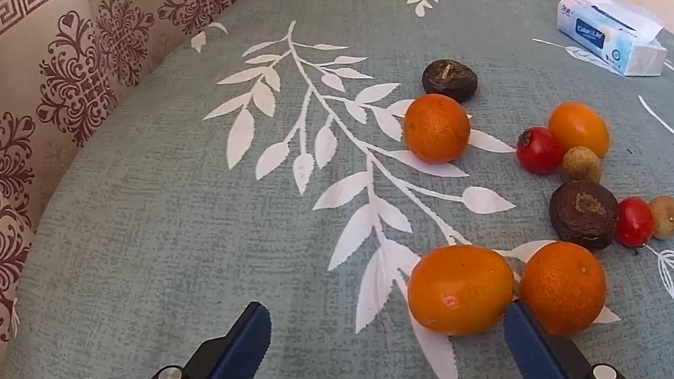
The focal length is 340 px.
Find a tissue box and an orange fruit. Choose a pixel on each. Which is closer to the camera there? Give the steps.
Tissue box: pixel (582, 20), depth ~ 30.4 cm
Orange fruit: pixel (462, 285), depth ~ 11.4 cm
Compare the depths: 11.4 < 30.4
Answer: orange fruit
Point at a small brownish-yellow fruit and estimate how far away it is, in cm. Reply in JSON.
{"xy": [665, 208], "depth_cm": 15.0}
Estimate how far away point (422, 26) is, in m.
0.315
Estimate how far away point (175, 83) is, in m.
0.238
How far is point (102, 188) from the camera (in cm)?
15.7
